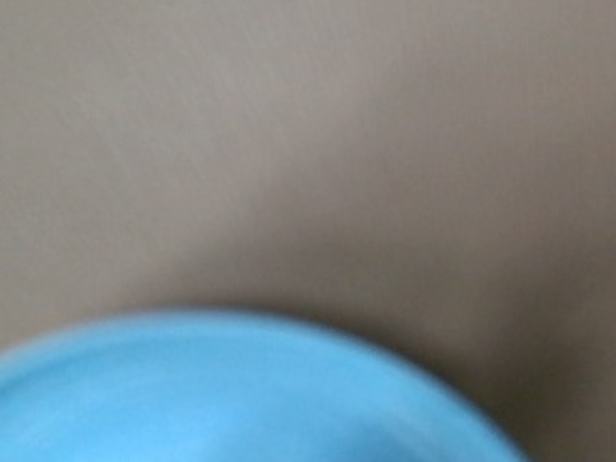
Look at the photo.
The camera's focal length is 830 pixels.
How far would I have to move to get from the spot at column 155, row 20 to the spot at column 334, row 193 in a straight line in cm? Round it.
Answer: 6 centimetres
what is distance between the spot at column 343, row 41 and the spot at column 405, row 296
(in cm) Round it.
Answer: 7 centimetres
If you stretched a string from the spot at column 227, row 294 straight to the spot at column 204, row 165, how long would it be in cm? Round it.
Answer: 3 centimetres
The spot at column 343, row 41 is how far from the camera in cm? Round it.
Answer: 21 centimetres
